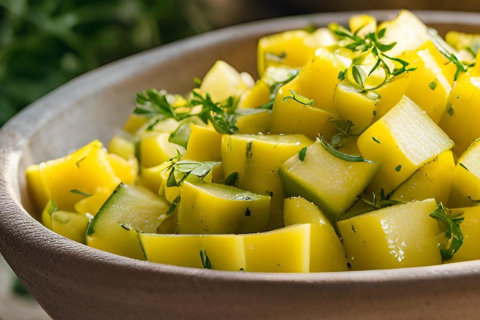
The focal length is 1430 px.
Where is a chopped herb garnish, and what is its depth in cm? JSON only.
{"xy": [375, 52], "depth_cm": 48.8}
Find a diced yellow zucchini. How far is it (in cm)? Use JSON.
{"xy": [196, 250], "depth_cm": 44.1}
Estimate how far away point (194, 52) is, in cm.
57.4
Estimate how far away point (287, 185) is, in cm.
45.9
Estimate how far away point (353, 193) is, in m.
0.46
